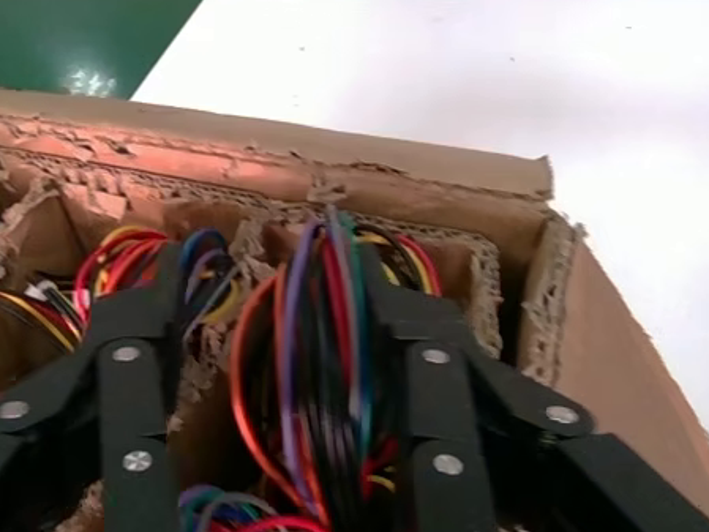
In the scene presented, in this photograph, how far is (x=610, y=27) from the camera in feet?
2.335

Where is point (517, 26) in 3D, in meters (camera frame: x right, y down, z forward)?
(0.157, -0.238, 0.715)

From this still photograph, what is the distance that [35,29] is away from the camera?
190.1 centimetres

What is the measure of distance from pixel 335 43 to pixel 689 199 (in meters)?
0.343

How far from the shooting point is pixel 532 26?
714 mm

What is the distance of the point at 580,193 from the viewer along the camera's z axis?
1.902 ft

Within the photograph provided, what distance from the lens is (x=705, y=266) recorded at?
0.534 metres

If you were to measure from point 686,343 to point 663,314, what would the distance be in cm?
2.4

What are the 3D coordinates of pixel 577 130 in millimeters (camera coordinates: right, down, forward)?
(185, -116, 625)

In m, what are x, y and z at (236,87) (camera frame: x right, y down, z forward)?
(-0.114, -0.172, 0.650)

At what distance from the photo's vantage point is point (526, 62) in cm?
68.0

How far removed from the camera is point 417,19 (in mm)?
722

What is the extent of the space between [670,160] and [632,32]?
0.175 metres

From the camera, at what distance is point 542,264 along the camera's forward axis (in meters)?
0.178

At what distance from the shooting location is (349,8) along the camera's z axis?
2.396ft
